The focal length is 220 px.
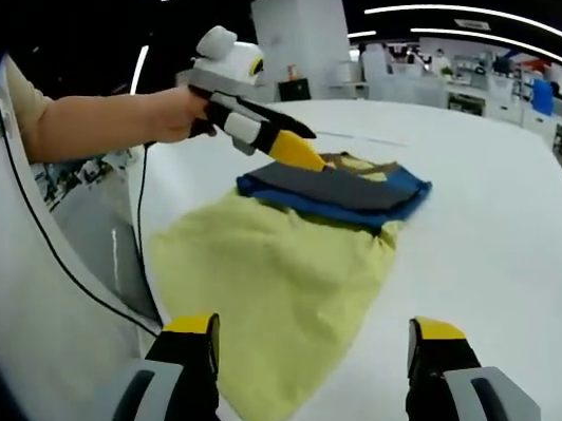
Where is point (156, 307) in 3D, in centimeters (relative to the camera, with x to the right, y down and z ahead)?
(-15.8, 11.8, 23.0)

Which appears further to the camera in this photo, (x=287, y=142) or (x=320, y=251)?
(x=320, y=251)

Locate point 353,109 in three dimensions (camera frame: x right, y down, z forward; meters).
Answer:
(0.312, -0.456, 0.888)

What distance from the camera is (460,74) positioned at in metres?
3.23

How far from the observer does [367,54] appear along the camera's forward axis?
194.4 centimetres

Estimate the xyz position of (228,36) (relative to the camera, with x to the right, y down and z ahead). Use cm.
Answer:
(-6.0, -17.9, 17.5)

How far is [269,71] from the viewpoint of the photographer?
9.885 feet

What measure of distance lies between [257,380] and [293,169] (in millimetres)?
355

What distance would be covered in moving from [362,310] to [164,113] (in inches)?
10.82

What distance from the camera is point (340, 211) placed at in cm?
27.7

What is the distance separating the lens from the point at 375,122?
2.119 ft

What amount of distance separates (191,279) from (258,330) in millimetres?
121

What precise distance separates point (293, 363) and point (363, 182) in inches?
11.16

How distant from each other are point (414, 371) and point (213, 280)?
232 millimetres

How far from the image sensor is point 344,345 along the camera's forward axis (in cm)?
15.1

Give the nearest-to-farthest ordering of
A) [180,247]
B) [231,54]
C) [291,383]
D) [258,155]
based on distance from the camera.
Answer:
[291,383] < [231,54] < [180,247] < [258,155]

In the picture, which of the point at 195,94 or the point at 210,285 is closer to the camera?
the point at 195,94

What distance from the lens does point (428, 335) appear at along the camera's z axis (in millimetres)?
68

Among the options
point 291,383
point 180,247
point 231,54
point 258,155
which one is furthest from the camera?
point 258,155

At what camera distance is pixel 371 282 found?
18.6cm

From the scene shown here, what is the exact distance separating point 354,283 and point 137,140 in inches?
10.64

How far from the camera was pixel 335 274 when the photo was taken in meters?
0.20
